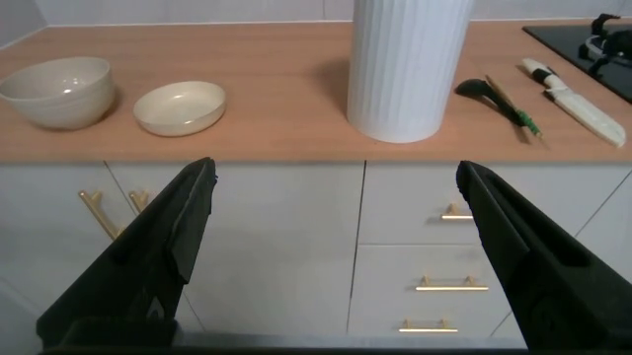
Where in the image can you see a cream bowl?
(61, 91)

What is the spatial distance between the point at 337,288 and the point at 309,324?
0.234 m

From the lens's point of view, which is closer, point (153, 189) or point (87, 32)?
point (153, 189)

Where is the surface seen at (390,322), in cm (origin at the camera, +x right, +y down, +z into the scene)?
(19.9, 38.5, 84.8)

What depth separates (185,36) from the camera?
0.784 m

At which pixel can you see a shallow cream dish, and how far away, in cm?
[180, 106], 51.4 cm

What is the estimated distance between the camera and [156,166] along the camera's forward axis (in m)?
0.472

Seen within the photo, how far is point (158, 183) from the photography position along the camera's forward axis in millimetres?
501

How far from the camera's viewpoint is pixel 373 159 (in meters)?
0.440

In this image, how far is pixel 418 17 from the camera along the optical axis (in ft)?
1.108

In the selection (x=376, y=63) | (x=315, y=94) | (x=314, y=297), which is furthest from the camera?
(x=314, y=297)

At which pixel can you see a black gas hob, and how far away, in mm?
[571, 40], 714 mm

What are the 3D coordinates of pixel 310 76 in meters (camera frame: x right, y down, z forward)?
(-0.008, -0.187, 0.599)

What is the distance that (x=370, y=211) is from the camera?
53.2 cm

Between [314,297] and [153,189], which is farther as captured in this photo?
[314,297]

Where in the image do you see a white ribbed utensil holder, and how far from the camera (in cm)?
[408,64], 37.2 cm

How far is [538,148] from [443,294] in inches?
16.50

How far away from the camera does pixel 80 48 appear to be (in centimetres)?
72.3

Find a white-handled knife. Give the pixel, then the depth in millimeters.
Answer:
(575,101), 500 millimeters

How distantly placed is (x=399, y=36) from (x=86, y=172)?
1.582 feet

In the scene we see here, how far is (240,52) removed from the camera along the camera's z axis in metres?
0.695

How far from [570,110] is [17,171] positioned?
852mm
